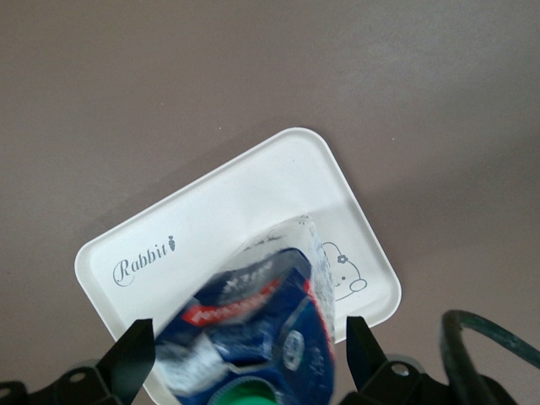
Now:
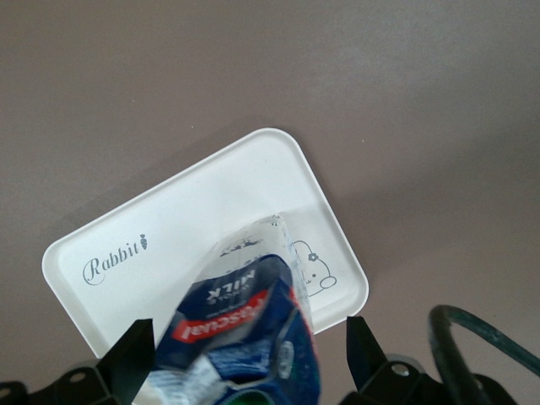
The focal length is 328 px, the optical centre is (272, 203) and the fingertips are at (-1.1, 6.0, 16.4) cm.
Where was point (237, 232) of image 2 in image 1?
[264, 231]
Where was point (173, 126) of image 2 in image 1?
[201, 127]
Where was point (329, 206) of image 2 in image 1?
[359, 206]
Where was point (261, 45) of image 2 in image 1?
[288, 45]
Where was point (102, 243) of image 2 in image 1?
[131, 244]
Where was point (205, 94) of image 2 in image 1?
[232, 96]
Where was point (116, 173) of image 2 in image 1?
[145, 175]
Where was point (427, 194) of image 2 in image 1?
[461, 193]
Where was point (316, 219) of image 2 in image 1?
[346, 220]
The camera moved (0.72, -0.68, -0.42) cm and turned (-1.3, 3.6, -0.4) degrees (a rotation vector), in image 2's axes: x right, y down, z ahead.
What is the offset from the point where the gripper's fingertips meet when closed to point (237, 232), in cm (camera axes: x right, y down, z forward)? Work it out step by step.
Match in image 1: (264, 231)
Lens distortion: small
Corrected for the turn = (264, 231) rotated by (1.3, -3.6, 0.4) degrees = (243, 223)
Parallax in y = 223 - 232 = -9 px, too small to triangulate
Depth ≈ 33.5 cm
Right of the camera = (x - centre x) * depth / focal length = (237 - 272) * 33.5 / 328 = -3.6 cm
Down from the camera = (y - centre y) * depth / focal length = (232 - 203) * 33.5 / 328 = 3.0 cm
Offset = (right, down, depth) - fingertips = (-3.6, 3.0, 33.5) - (-1.1, 6.0, 16.4) = (-2.5, -3.0, 17.1) cm
Would the fingertips close on that exact spot? no
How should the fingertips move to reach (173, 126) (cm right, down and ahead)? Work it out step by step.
Match in image 1: (201, 127)
Lens distortion: small
Corrected for the turn = (201, 127) rotated by (1.3, -3.6, 0.4) degrees = (179, 117)
Parallax in y = 117 - 126 = -9 px, too small to triangulate
Depth ≈ 32.7 cm
Right of the camera = (x - centre x) * depth / focal length = (173 - 272) * 32.7 / 328 = -9.9 cm
Down from the camera = (y - centre y) * depth / focal length = (126 - 203) * 32.7 / 328 = -7.7 cm
Offset = (right, down, depth) - fingertips = (-9.9, -7.7, 32.7) - (-1.1, 6.0, 16.4) = (-8.8, -13.7, 16.3) cm
Would the fingertips close on that exact spot? no
